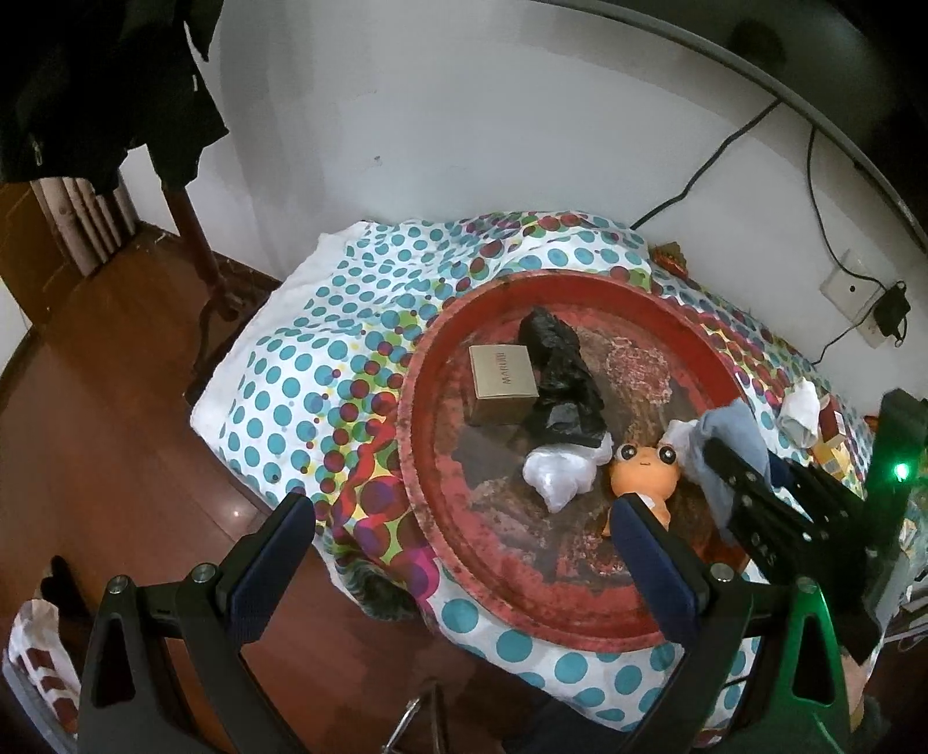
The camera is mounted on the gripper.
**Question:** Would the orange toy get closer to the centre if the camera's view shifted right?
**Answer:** Yes.

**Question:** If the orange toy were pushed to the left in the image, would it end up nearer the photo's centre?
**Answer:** Yes.

